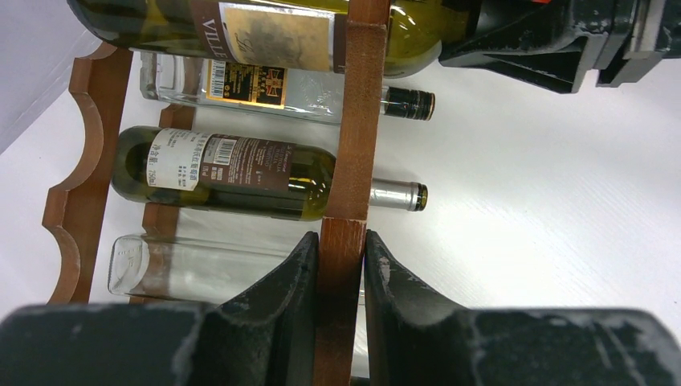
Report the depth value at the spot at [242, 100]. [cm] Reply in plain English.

Somewhere near 32.2 centimeters.

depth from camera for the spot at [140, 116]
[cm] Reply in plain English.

Roughly 38.1 centimeters.

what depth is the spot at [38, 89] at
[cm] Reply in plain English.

Depth: 39.6 centimeters.

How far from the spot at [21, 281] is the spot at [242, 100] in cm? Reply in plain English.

About 33.3 centimeters, straight-line.

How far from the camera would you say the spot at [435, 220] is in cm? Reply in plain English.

That's 37.2 centimeters.

